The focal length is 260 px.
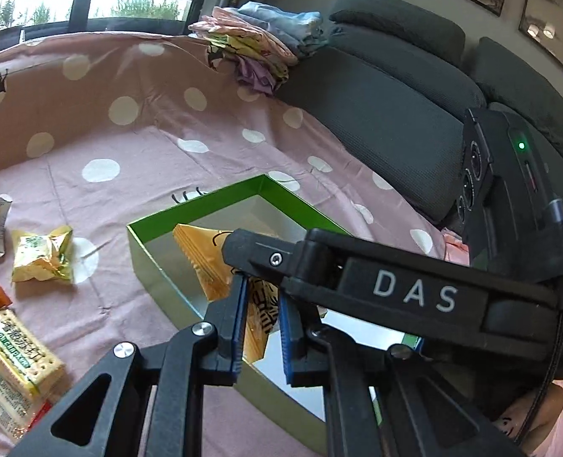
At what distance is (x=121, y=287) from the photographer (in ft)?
0.75

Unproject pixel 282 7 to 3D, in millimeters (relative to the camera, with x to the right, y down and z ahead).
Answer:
(25, -1126, 964)

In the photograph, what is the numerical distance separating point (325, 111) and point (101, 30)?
110.1cm

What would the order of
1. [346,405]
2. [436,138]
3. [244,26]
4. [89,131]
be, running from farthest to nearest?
1. [436,138]
2. [244,26]
3. [89,131]
4. [346,405]

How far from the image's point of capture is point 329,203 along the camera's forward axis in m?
0.50

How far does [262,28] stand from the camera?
0.60 meters

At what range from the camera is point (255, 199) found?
36.1 cm

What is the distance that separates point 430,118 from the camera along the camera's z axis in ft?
2.12

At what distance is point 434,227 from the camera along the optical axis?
25.01 inches

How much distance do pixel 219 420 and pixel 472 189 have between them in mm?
241

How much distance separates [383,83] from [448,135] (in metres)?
0.27

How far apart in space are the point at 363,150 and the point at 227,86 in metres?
0.42

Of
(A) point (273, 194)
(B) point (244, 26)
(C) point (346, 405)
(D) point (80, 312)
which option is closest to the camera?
(C) point (346, 405)

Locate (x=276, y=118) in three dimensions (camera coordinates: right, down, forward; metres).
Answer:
(-0.011, -0.314, 0.691)

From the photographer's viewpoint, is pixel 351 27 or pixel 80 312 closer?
pixel 80 312

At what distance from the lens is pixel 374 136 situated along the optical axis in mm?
671

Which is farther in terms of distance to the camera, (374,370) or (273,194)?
(273,194)

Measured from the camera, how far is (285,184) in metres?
0.50

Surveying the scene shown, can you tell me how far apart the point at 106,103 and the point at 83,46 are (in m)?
0.17

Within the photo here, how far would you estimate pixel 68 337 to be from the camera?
165mm

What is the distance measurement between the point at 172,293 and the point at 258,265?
0.396ft

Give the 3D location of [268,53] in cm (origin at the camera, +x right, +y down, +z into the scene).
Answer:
(-3.1, -52.4, 64.5)

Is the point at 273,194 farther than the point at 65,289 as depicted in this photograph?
Yes
